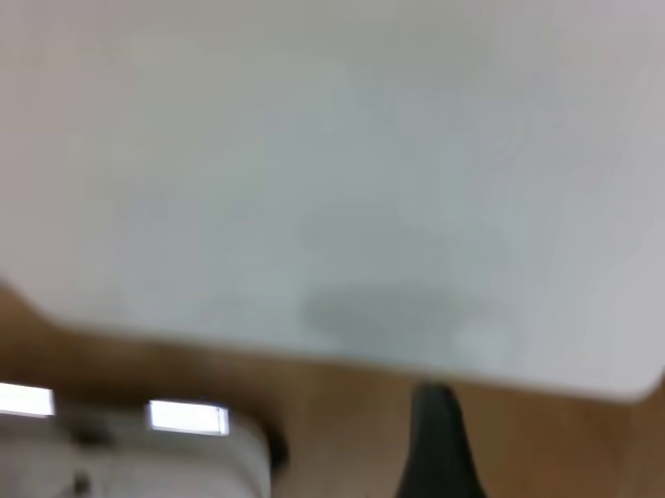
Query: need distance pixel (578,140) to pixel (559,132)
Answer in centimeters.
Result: 1.4 cm
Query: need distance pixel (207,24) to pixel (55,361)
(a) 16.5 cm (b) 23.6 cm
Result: (b) 23.6 cm
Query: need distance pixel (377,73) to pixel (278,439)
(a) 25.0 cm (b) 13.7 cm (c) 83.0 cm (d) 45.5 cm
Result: (a) 25.0 cm
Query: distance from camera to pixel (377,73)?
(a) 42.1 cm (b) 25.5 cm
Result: (a) 42.1 cm
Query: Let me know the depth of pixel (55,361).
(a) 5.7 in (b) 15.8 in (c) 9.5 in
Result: (b) 15.8 in
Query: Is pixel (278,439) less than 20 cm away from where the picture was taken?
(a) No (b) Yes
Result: (a) No
